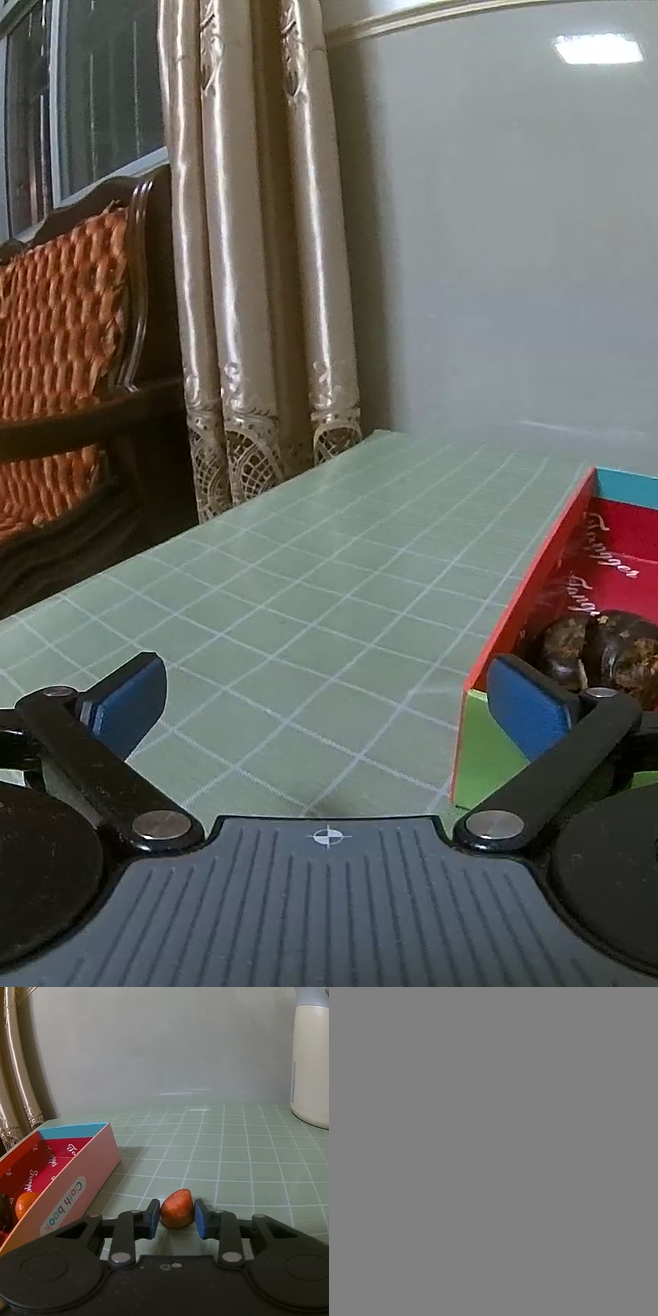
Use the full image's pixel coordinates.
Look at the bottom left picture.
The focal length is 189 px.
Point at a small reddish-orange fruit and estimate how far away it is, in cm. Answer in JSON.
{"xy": [177, 1207], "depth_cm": 13.4}
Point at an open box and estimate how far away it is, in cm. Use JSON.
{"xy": [81, 1179], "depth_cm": 17.7}
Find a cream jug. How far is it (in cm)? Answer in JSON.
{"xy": [321, 1062], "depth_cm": 19.8}
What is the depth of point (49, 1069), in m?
0.491
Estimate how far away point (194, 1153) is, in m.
0.249
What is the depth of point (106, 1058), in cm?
42.8
